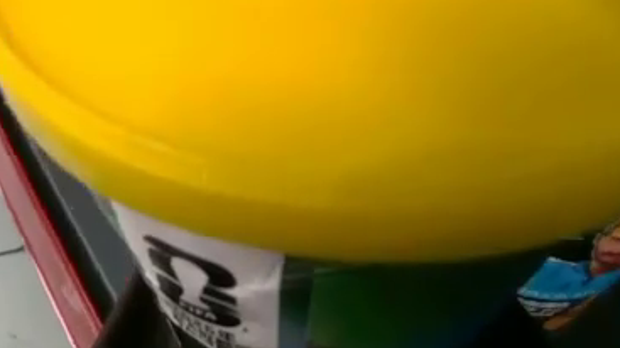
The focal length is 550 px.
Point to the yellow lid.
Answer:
[377,65]

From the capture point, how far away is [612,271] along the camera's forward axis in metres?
0.201

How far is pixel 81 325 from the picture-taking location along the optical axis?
0.852ft

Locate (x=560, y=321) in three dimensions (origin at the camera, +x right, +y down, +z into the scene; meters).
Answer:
(0.110, 0.065, 0.246)

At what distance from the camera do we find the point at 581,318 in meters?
0.255

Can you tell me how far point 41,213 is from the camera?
0.947ft

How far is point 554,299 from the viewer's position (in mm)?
221

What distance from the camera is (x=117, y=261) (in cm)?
26.7

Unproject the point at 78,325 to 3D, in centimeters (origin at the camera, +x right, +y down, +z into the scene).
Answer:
(-11.5, 7.6, 26.2)

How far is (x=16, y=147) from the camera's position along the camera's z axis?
31.8 centimetres

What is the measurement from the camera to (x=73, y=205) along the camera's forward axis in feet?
0.945
